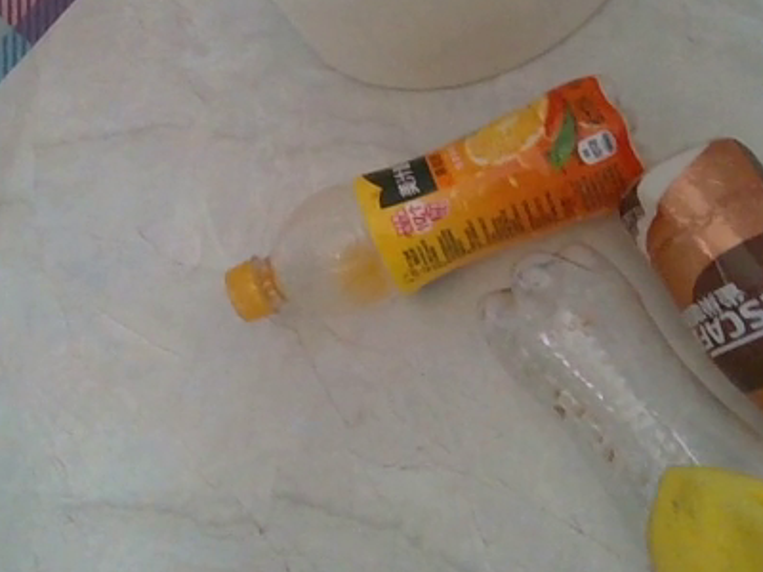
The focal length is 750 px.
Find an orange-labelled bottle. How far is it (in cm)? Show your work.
Location: (474, 210)
Opposite edges: (234, 302), (628, 129)
Size in pixels = √((628 - 234)² + (302 - 129)²) = 430 px
Actual size ≈ 19.9 cm
Distance = focal length × actual size / size in pixels = 750 × 19.9 / 430 = 34.7 cm
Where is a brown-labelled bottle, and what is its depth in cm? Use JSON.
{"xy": [760, 328], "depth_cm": 26.7}
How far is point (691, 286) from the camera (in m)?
0.286
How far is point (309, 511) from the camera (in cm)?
36.2
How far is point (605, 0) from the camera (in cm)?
41.0
